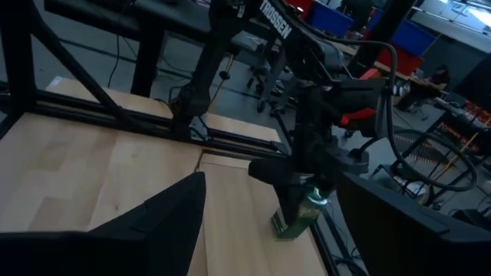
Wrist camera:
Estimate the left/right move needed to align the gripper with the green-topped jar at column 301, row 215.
7.2 cm right
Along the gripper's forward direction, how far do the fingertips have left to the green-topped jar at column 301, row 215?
~22.7 cm
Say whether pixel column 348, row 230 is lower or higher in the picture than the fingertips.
Lower
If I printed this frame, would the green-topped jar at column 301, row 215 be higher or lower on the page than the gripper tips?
Lower
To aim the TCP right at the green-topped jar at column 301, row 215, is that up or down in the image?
Down
